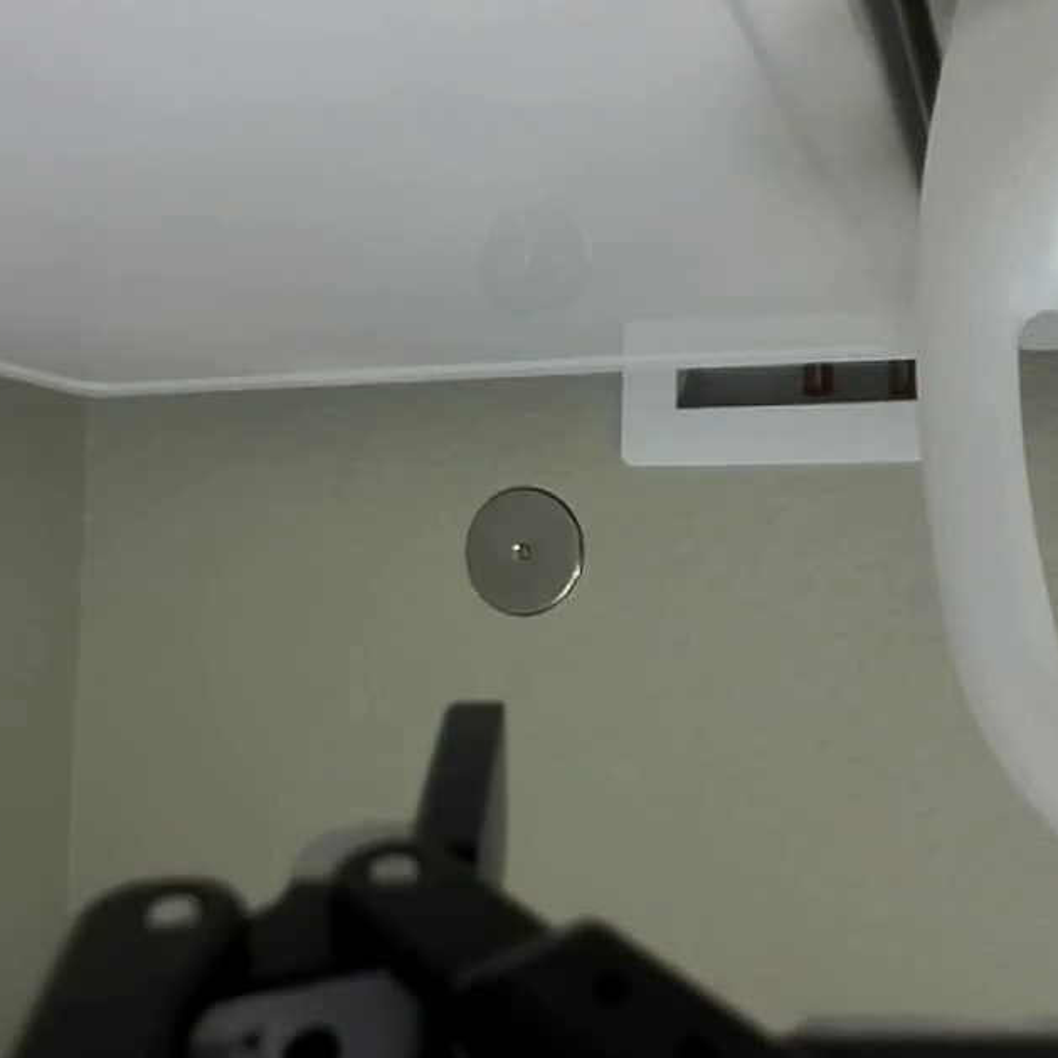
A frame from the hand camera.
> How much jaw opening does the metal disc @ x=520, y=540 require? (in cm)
9.3 cm.
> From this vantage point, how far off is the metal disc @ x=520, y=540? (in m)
0.938 m.
